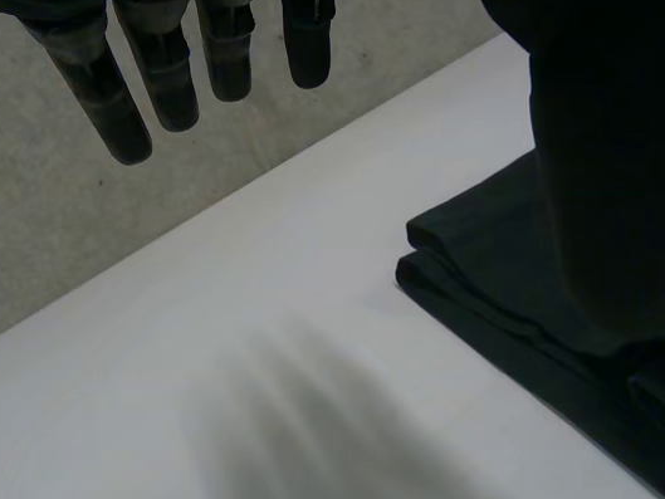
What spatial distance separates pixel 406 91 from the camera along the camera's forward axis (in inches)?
31.57

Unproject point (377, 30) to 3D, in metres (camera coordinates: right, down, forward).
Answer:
(0.069, -0.333, 0.766)

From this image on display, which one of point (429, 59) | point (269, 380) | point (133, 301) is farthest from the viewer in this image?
point (429, 59)

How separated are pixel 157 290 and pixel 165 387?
168 millimetres

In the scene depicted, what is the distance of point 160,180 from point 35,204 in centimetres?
15.3

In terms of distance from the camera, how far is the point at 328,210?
559mm

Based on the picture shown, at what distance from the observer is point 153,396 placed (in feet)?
1.352

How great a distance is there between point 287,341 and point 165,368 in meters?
0.121

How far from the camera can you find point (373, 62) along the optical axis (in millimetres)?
775

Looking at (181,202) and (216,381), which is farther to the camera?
(181,202)

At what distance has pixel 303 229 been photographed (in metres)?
0.550

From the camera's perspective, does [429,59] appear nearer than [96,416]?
No

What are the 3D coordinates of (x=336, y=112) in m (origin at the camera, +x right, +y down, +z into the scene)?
(0.006, -0.209, 0.765)

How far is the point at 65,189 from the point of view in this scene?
2.015 ft

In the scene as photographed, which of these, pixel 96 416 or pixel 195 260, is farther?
pixel 195 260

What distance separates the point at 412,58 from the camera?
805mm

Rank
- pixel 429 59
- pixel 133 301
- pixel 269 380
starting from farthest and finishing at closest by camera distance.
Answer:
pixel 429 59
pixel 133 301
pixel 269 380

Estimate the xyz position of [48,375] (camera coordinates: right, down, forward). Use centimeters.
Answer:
(-29.0, 12.9, 49.0)

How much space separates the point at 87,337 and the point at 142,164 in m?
0.243

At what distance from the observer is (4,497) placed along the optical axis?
36.6cm

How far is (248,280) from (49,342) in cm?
24.4

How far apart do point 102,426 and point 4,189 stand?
0.349 metres

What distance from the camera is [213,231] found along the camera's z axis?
63.3cm
